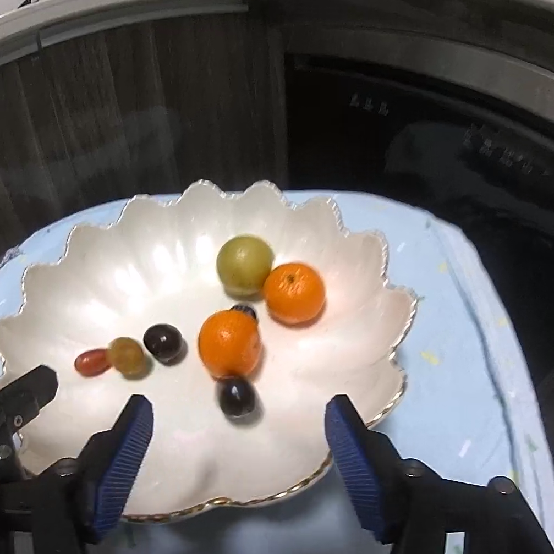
Would shifting the brown fruit seen at (126, 355) to the right, in the camera's view, reduce its clearance from the blurred dark plum?
Answer: yes
A guess about which side of the brown fruit seen at (126, 355) the blurred dark plum is on turned out correct. Which side was guessed, right or left?
Answer: right
